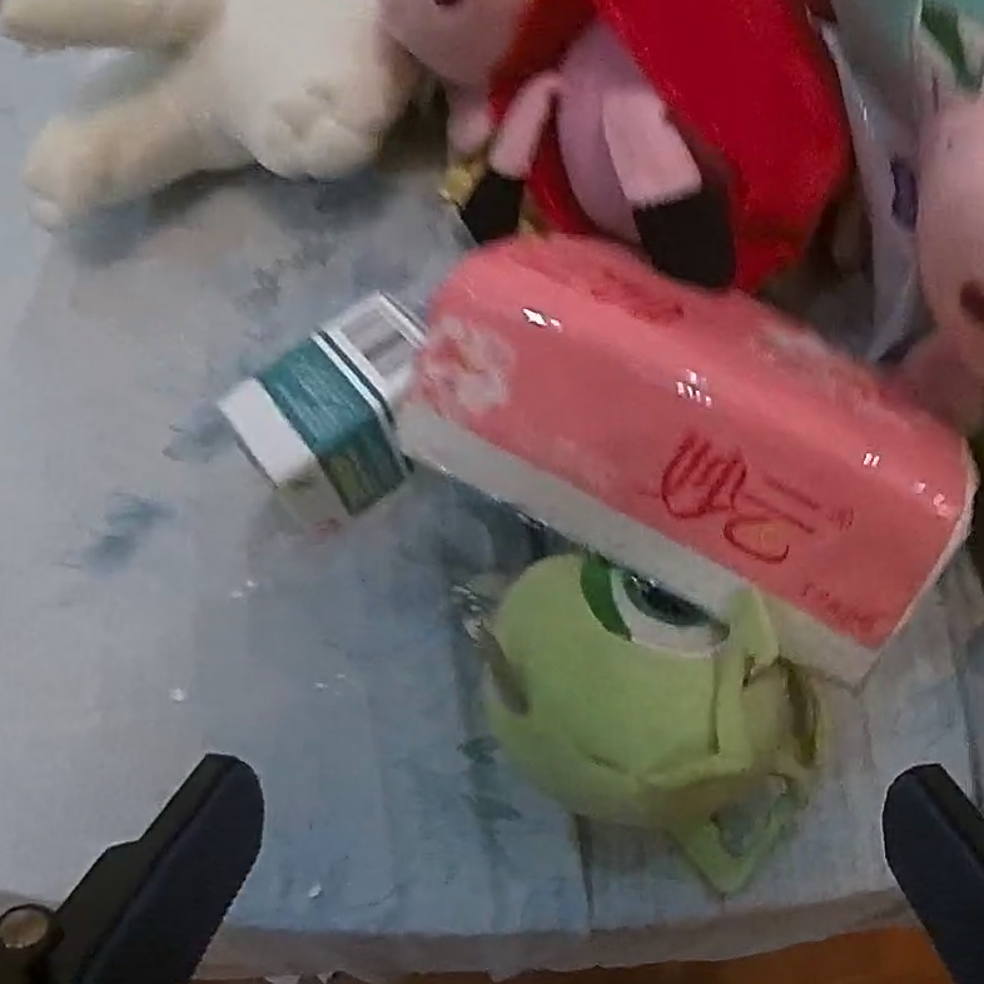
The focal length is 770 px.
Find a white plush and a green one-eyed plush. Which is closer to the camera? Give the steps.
White plush: at (242, 51), depth: about 20.2 cm
Green one-eyed plush: at (642, 690), depth: about 14.0 cm
Compare the depths: 14.0 < 20.2
Closer to the camera: green one-eyed plush
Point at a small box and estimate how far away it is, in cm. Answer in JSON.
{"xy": [329, 415], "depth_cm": 18.9}
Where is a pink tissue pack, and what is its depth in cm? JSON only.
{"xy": [692, 440], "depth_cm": 14.0}
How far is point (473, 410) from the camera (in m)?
0.155
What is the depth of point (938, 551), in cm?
12.6
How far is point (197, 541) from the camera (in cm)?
21.6
